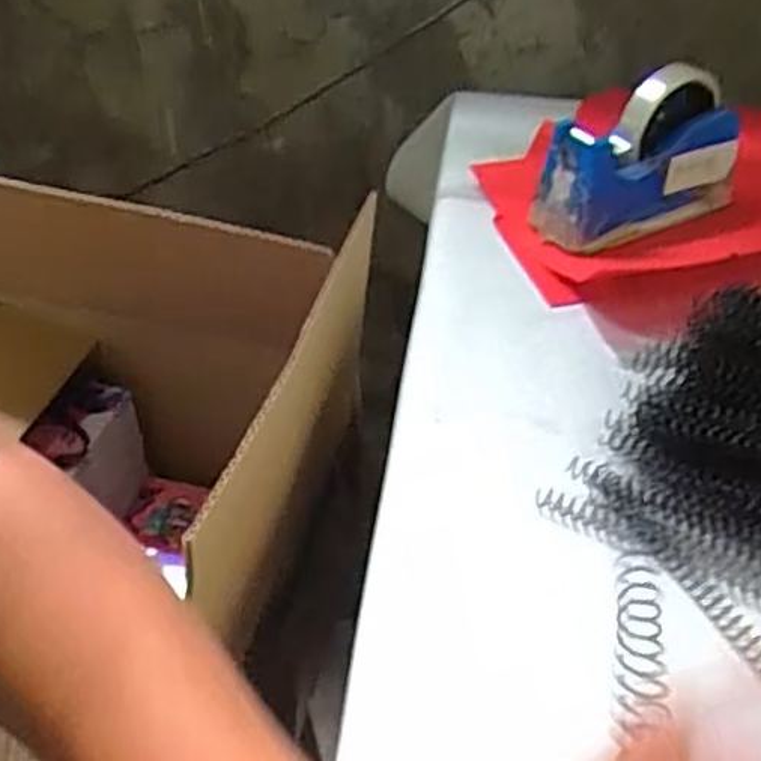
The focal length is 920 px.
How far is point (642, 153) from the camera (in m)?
0.661
